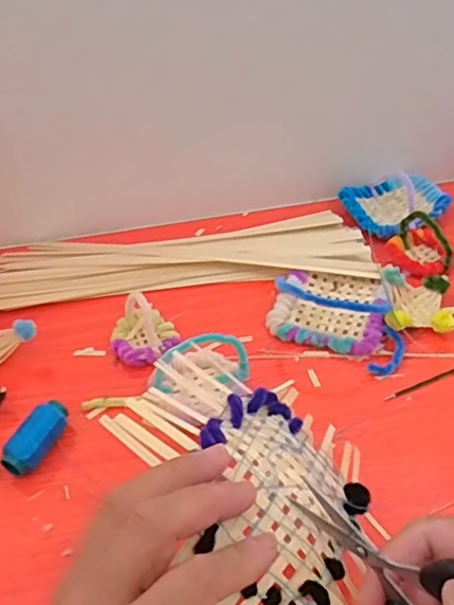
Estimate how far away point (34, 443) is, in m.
0.408
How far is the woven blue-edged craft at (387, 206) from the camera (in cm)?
60.2
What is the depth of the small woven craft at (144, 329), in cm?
48.8
